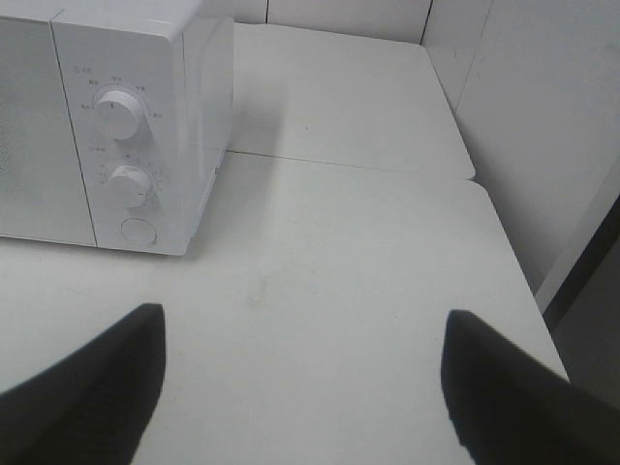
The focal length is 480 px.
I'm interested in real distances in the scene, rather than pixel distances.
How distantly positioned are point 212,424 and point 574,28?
0.58 meters

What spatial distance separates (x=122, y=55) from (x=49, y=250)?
0.818 feet

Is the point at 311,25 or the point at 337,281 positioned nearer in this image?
the point at 337,281

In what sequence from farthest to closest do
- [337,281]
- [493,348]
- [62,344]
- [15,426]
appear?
[337,281] → [62,344] → [493,348] → [15,426]

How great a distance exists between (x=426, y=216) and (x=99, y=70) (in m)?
0.42

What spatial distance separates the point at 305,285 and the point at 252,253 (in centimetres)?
7.5

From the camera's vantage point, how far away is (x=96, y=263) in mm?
513

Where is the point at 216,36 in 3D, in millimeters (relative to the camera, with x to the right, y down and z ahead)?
(-105, -199, 545)

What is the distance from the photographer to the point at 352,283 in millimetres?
525

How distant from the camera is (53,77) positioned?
399mm

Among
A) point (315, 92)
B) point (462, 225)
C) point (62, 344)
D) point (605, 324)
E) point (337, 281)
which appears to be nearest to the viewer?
point (62, 344)

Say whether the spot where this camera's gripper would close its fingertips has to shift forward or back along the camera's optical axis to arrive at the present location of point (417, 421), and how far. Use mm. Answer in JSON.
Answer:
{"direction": "forward", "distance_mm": 288}

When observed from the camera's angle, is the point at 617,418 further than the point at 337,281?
No

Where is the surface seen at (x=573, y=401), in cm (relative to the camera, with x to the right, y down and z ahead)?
(4.4, 3.2, 8.2)

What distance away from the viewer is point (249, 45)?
1024mm

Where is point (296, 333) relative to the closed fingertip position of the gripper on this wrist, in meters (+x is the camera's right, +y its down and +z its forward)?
(-0.013, 0.084, 0.345)

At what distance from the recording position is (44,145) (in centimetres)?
43.9

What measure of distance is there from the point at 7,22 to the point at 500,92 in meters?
0.64

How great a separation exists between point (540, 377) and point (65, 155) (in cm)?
44.9

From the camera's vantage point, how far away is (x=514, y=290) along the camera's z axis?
54.3 centimetres

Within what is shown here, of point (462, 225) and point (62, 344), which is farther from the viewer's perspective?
point (462, 225)

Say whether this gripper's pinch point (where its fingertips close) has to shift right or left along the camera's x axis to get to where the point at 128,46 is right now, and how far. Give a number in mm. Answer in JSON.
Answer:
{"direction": "left", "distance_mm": 143}

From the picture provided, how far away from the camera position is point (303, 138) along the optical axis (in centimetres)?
75.3

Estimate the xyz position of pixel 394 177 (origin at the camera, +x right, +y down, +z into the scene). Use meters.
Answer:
(0.120, -0.052, 0.694)

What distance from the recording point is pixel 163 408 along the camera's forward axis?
397 mm

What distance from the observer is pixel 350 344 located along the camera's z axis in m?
0.46

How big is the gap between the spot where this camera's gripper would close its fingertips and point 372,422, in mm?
320
